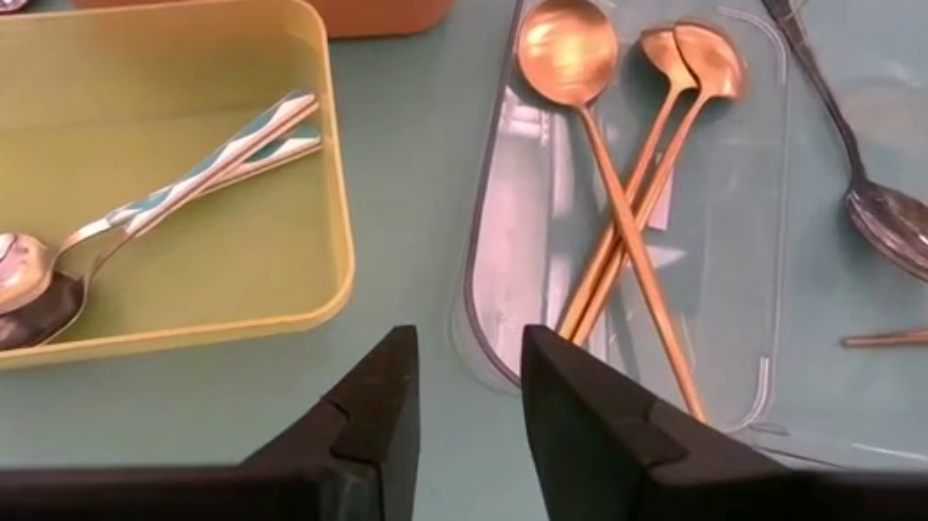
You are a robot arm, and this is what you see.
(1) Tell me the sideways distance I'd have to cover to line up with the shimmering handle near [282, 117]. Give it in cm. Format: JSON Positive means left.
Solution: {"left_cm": 6.7}
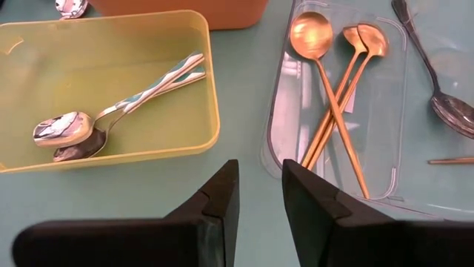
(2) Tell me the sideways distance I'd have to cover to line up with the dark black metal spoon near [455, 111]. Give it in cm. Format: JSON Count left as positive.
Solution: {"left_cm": -22.8}
